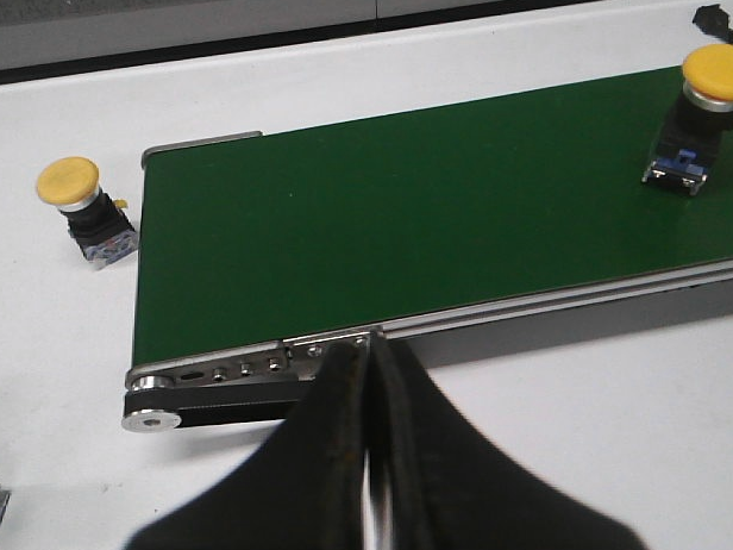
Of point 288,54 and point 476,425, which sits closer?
point 476,425

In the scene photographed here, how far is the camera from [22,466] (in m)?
0.346

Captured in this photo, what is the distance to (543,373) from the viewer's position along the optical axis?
1.179 feet

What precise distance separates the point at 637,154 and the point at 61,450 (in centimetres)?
38.5

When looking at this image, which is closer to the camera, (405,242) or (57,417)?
(405,242)

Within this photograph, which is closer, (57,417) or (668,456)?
(668,456)

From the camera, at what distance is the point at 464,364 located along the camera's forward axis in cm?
36.4

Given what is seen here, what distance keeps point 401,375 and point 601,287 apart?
9.67 inches

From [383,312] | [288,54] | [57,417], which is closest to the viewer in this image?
[383,312]

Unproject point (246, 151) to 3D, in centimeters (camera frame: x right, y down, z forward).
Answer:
(-7.7, -8.0, 37.6)

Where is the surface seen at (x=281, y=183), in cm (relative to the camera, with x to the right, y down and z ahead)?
(-5.3, -5.6, 36.1)

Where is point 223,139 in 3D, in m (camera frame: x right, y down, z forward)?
(-0.094, -0.089, 0.383)

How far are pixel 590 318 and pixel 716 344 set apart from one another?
7.4 cm

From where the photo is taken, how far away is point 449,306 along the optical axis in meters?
0.308

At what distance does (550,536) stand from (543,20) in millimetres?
569

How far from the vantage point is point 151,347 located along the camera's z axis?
0.305m

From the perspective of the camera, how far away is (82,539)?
1.064 feet

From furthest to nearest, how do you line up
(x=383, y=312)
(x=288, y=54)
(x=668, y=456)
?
(x=288, y=54) > (x=668, y=456) > (x=383, y=312)

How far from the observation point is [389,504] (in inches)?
3.49

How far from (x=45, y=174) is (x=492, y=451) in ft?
1.229

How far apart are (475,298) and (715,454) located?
16.0 centimetres

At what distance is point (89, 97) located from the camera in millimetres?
515

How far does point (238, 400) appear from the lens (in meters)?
0.299
